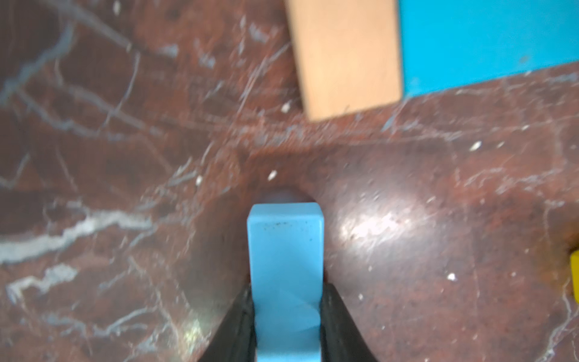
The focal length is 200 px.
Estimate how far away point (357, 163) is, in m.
0.084
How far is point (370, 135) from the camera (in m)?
0.081
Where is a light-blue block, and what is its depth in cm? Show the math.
Location: (284, 227)
Edges: (251, 282), (322, 282)
Size in pixels = 322 − 251 = 71 px
Actual size ≈ 2.8 cm
Distance = focal length × actual size / size in pixels = 200 × 2.8 / 71 = 7.9 cm
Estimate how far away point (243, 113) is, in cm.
7.9
